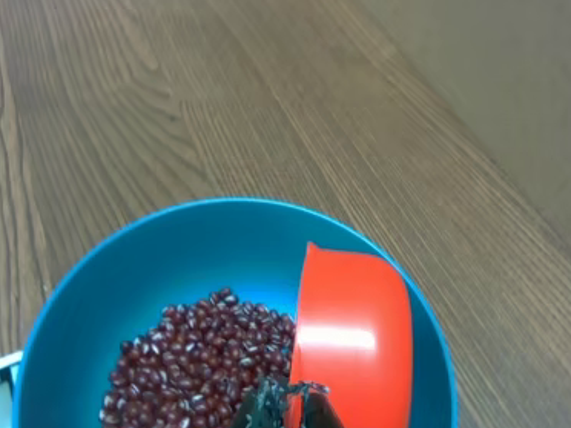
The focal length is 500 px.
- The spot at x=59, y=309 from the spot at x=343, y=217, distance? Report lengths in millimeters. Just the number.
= 227
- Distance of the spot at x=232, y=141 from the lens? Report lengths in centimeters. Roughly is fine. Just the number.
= 41
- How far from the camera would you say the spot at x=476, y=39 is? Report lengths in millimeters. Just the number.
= 436
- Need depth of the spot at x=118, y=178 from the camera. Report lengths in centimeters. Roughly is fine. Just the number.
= 37
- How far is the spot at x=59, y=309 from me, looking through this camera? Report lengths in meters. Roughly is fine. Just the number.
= 0.20
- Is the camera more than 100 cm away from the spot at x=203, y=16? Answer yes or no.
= No
